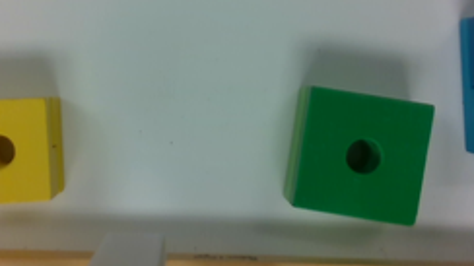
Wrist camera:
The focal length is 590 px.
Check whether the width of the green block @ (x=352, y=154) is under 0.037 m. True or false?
false
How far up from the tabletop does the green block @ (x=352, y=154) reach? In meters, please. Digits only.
0.030
